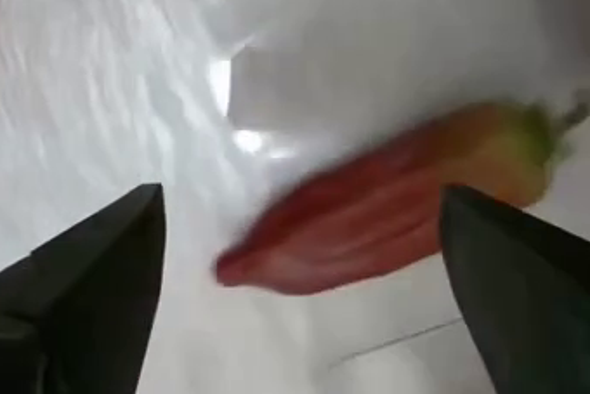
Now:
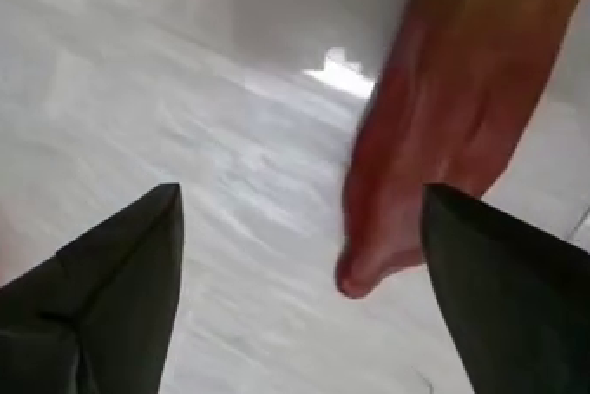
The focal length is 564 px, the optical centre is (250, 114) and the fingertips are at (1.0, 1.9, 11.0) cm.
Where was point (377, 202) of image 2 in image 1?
[286, 235]
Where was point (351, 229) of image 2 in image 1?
[250, 239]
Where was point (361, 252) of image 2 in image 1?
[244, 260]
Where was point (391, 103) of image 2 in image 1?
[355, 179]
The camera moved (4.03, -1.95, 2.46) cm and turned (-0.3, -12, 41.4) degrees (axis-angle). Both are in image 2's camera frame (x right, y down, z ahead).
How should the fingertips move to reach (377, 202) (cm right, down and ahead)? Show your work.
Match in image 1: (286, 235)
Lens distortion: small
With the camera's turn undone = (286, 235) rotated by (0.3, 12, -41.4) degrees = (473, 139)
Shift in x = 473 − 377 = 96 px
Pixels from centre = 473 − 250 = 223 px
Depth = (focal length × move right − pixels from centre × move ahead) / shift = (564 × 4.03 − 223 × 2.46) / 96 = (2272.92 − 548.58) / 96 = 1724.34 / 96 = 18.0 cm
Right of the camera = (x − centre x) × depth / focal length = (377 − 250) × 18.0 / 564 = 4.1 cm
Down from the camera = (y − centre y) × depth / focal length = (202 − 114) × 18.0 / 564 = 2.8 cm
Offset = (right, down, depth) − fingertips = (4.1, 2.8, 18.0) − (1.0, 1.9, 11.0) = (3.1, 0.9, 7.0) cm
Would the fingertips close on that exact spot? no
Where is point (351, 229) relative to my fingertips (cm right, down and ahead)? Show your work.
Match in image 1: (250, 239)
Lens distortion: small
With the camera's turn undone = (250, 239) rotated by (0.3, 12, -41.4) degrees = (445, 166)
Shift in x = 445 − 351 = 94 px
Pixels from centre = 445 − 250 = 195 px
Depth = (focal length × move right − pixels from centre × move ahead) / shift = (564 × 4.03 − 195 × 2.46) / 94 = (2272.92 − 479.7) / 94 = 1793.22 / 94 = 19.1 cm
Right of the camera = (x − centre x) × depth / focal length = (351 − 250) × 19.1 / 564 = 3.4 cm
Down from the camera = (y − centre y) × depth / focal length = (229 − 114) × 19.1 / 564 = 3.9 cm
Offset = (right, down, depth) − fingertips = (3.4, 3.9, 19.1) − (1.0, 1.9, 11.0) = (2.4, 2.0, 8.1) cm
Would the fingertips close on that exact spot? no
